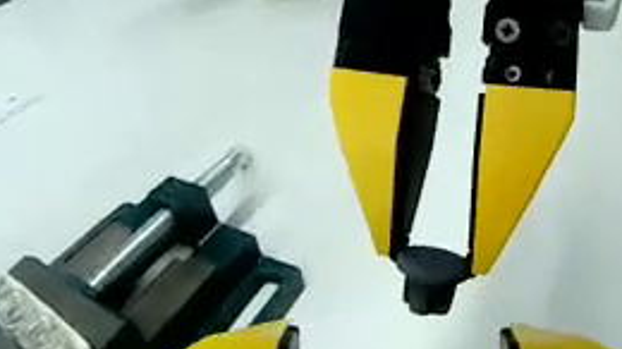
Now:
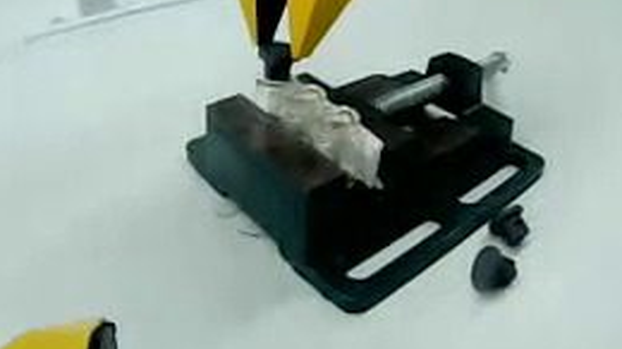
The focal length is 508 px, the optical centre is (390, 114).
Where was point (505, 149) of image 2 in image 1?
[257, 268]
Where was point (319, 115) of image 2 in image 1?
[29, 324]
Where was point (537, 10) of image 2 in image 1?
[305, 47]
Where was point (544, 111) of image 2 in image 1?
[306, 190]
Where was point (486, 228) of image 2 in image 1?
out of view
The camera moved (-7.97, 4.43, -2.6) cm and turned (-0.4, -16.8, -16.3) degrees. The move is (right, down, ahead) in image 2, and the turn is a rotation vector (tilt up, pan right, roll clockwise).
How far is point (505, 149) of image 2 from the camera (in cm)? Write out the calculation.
In image 1: (257, 268)
Lens distortion: too large to triangulate
Depth ≈ 28.2 cm
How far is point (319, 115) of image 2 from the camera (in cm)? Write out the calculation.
In image 1: (29, 324)
Lens distortion: too large to triangulate
Depth ≈ 21.2 cm
